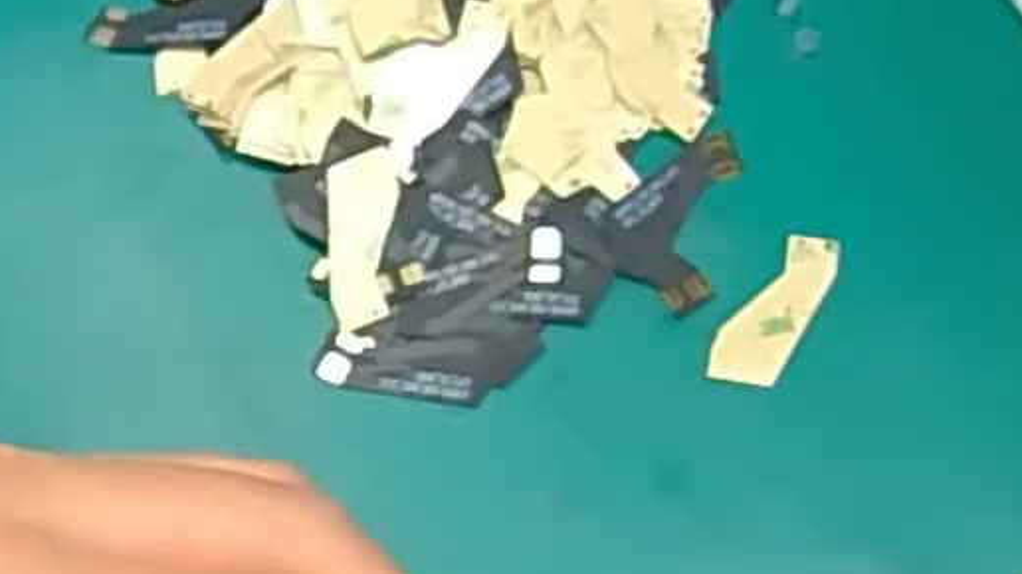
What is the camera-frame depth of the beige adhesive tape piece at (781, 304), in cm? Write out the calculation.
Edge pixels: (817, 236), (730, 385)
Real span parallel to the image plane ~ 3.5 cm
Apparent span = sqrt((817 - 730)**2 + (385 - 236)**2) = 173 px
Focal length ~ 1490 px
Depth = focal length * real span / apparent span = 1490 * 3.5 / 173 = 30.1 cm
